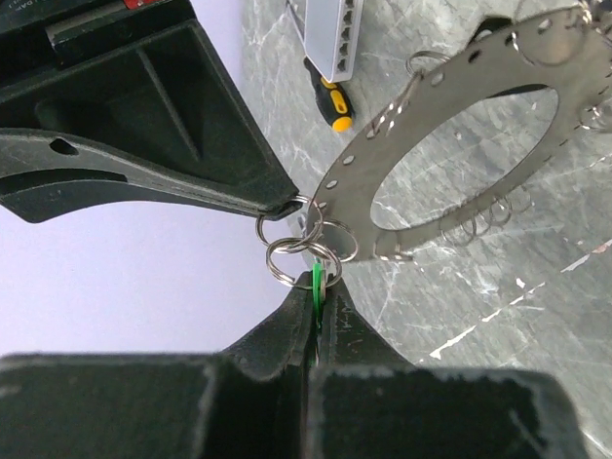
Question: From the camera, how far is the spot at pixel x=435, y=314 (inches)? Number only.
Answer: 16

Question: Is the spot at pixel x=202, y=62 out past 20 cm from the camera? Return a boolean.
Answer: False

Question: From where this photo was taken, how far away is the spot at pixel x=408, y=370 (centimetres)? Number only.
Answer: 3

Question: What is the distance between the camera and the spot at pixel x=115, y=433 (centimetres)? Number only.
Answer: 3

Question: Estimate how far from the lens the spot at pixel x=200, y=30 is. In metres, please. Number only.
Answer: 0.16

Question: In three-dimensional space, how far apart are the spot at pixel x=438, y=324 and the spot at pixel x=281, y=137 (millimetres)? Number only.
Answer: 414

